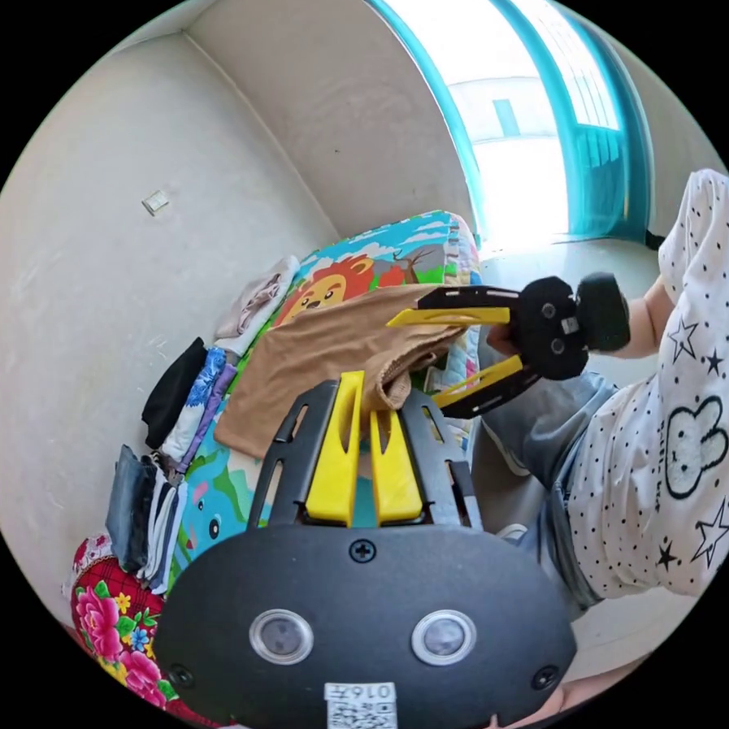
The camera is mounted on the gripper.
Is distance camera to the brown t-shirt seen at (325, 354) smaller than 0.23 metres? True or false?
false

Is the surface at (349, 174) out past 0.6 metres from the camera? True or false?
true

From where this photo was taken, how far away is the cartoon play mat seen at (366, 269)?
0.655 metres

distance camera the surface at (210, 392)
0.630 metres

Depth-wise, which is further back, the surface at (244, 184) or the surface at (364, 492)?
the surface at (244, 184)

